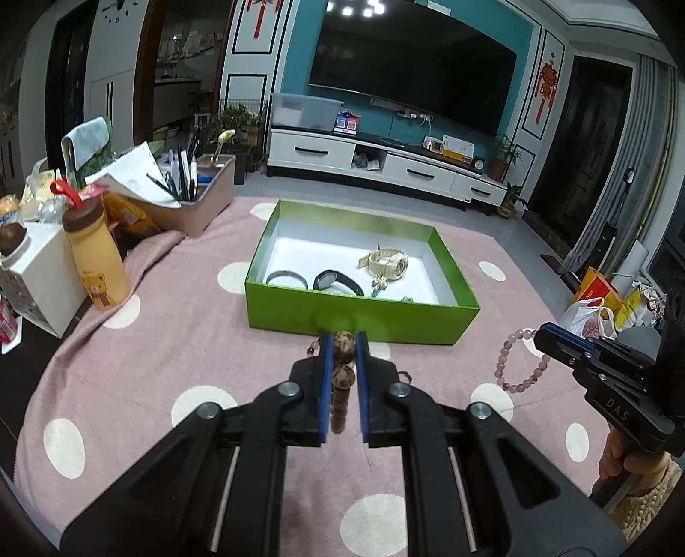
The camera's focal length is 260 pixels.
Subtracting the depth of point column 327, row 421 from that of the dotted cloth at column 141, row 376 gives 134 mm.
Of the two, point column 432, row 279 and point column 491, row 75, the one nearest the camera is point column 432, row 279.
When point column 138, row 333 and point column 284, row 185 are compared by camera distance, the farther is point column 284, row 185.
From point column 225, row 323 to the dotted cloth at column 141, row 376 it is 126 mm.
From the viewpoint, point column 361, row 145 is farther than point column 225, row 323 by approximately 1477 mm.
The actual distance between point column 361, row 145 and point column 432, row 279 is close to 1630 mm.
